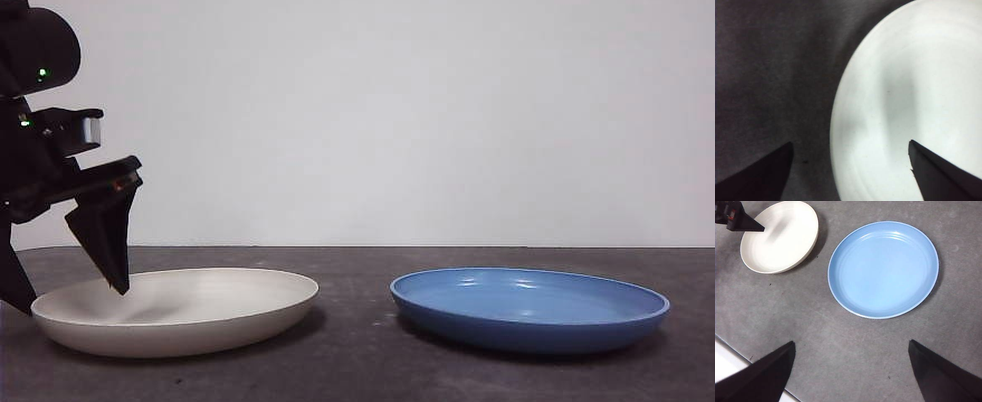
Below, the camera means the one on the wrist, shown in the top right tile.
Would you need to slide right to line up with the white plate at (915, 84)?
Yes.
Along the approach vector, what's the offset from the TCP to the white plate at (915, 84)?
Roughly 4.9 centimeters.
